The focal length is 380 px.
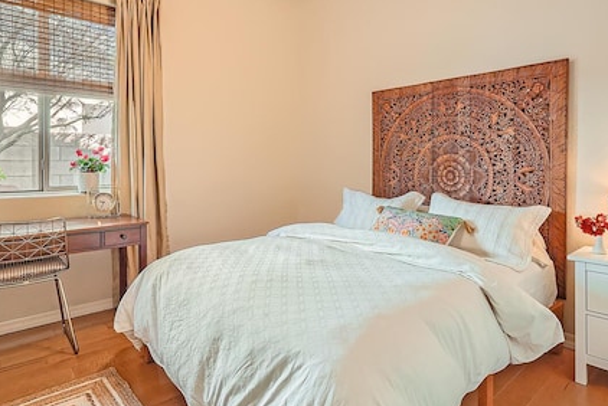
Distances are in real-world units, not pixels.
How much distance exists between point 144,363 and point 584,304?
2336mm

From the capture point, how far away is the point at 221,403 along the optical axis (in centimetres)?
134

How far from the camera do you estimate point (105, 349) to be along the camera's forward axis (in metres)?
2.34

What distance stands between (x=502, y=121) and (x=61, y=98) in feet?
10.0

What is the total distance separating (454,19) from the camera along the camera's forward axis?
2691mm

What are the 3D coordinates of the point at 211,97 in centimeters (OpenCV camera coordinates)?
(-83, -95, 326)

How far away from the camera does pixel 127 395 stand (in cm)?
188

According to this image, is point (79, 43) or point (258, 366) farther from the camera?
point (79, 43)

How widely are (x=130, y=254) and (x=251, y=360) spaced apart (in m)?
1.82

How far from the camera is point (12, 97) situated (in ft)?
7.95

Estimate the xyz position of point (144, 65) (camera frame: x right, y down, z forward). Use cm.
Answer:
(-120, -104, 272)

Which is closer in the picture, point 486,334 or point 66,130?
point 486,334

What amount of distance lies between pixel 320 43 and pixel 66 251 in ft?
9.32

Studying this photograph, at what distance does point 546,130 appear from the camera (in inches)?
92.5

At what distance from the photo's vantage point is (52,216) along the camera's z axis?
8.47 ft

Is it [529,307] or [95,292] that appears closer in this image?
[529,307]

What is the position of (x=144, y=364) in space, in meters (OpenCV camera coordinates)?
(-0.89, 0.88, 2.17)

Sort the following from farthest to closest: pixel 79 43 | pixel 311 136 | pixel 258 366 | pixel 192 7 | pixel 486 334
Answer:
pixel 311 136 > pixel 192 7 > pixel 79 43 > pixel 486 334 > pixel 258 366

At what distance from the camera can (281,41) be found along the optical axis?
12.4 ft

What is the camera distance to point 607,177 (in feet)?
7.21

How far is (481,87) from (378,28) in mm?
1094

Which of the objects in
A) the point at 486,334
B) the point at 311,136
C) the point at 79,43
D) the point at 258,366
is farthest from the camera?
the point at 311,136

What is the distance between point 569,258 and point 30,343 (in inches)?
123
